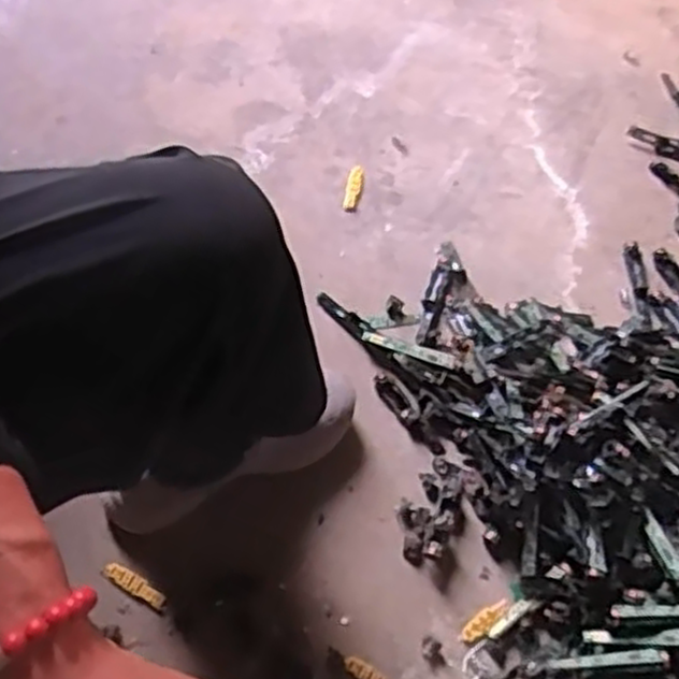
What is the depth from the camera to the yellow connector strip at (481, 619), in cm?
79.0
